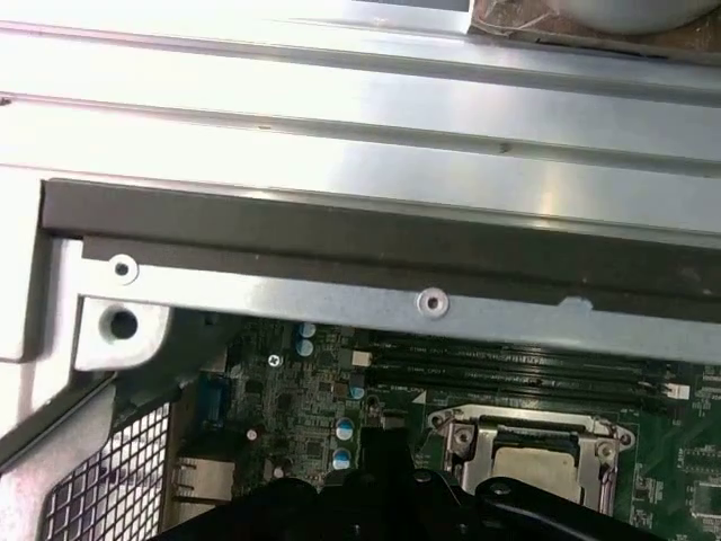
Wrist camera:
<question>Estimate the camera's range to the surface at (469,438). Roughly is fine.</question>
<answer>About 0.21 m.</answer>
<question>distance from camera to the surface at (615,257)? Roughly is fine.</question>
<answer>About 0.07 m.</answer>
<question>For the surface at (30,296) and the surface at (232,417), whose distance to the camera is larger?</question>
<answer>The surface at (232,417).</answer>
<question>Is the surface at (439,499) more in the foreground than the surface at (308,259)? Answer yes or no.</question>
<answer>No.</answer>
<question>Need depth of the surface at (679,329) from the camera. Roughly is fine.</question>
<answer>About 0.07 m.</answer>
